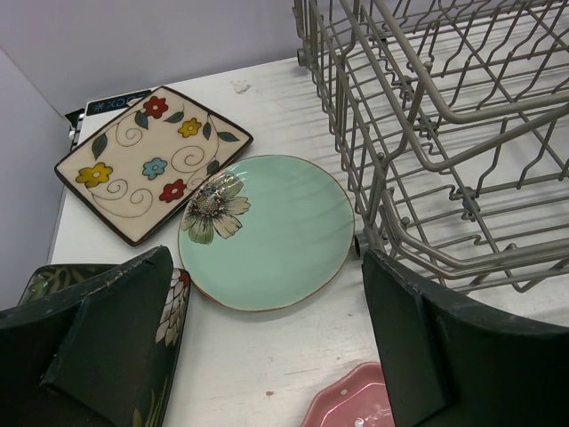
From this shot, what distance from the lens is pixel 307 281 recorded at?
358 millimetres

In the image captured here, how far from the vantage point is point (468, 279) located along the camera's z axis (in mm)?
343

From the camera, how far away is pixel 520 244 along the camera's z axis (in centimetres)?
35.6

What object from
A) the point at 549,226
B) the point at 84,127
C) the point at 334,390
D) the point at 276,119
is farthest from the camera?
the point at 84,127

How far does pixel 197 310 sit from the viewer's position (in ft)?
1.207

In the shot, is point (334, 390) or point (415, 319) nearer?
point (415, 319)

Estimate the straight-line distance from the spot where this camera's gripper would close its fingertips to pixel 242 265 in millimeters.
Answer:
240

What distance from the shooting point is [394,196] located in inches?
15.78

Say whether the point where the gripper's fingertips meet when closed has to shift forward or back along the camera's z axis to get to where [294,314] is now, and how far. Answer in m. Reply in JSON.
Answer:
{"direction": "forward", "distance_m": 0.202}

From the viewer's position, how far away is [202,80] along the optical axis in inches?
22.58

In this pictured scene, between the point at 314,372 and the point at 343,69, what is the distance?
0.890 feet

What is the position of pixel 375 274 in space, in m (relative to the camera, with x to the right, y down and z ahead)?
(0.036, 0.021, 0.128)

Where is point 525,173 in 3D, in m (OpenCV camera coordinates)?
(0.275, -0.048, 0.382)

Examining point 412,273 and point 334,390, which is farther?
point 334,390

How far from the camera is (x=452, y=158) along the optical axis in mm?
186

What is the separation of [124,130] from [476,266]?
0.497 m

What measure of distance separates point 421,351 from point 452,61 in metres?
0.541

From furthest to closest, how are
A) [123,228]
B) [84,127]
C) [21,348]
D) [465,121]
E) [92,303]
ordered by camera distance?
[84,127]
[123,228]
[465,121]
[92,303]
[21,348]

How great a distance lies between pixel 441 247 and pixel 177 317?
27.9 centimetres

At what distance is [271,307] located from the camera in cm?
34.6

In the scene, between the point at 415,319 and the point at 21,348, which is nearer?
the point at 21,348

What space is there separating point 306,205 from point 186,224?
14.3 cm

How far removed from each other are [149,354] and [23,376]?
0.219ft

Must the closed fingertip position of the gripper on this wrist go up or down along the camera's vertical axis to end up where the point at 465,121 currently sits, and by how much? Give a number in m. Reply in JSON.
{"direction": "up", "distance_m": 0.062}

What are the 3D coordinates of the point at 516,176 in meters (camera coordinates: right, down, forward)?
(0.274, -0.046, 0.395)

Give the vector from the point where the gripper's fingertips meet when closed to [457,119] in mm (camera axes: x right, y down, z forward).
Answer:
(90, -62, 13)

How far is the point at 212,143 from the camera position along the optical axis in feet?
1.594
